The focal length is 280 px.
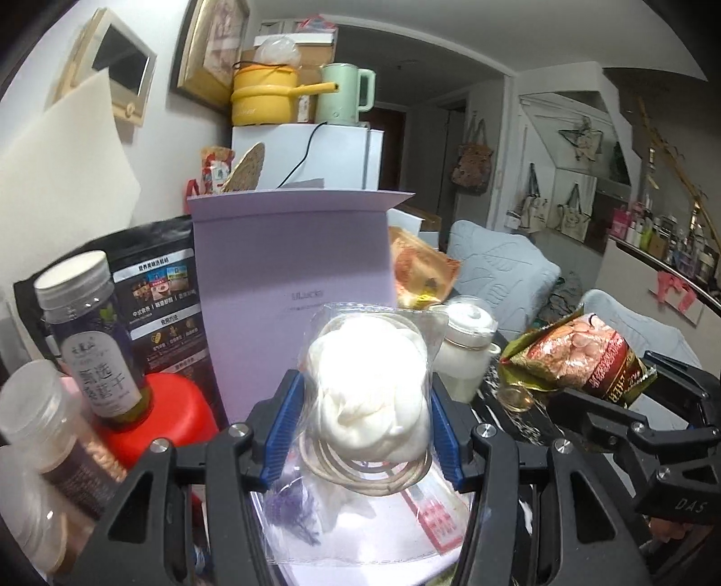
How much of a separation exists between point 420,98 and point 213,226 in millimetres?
3414

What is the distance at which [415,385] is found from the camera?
0.10m

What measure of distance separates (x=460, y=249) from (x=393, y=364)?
804 millimetres

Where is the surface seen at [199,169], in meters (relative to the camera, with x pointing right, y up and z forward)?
(-0.478, 0.407, 0.659)

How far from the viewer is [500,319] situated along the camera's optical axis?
0.63 m

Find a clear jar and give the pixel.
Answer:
(40, 423)

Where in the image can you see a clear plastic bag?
(361, 405)

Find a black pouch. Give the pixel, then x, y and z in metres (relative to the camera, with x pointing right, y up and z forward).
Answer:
(157, 288), at (-0.184, 0.015, 0.205)

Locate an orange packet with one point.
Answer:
[419,271]

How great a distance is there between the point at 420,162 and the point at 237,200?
347.1cm

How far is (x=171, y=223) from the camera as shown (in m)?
0.21

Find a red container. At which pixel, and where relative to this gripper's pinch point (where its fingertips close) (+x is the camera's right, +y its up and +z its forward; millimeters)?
(166, 415), offset (-143, -47, 27)

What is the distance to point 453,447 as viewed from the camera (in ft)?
0.23

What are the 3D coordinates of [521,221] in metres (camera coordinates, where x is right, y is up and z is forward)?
(1.184, 0.609, 1.705)

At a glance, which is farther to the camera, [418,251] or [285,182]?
[285,182]

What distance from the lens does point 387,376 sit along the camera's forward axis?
0.10 m

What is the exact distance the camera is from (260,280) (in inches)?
10.23

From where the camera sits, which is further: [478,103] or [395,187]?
[395,187]

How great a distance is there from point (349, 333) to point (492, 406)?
1.269 ft

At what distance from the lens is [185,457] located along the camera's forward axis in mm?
62

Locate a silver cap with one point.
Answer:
[73,271]

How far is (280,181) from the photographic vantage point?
81.4 centimetres
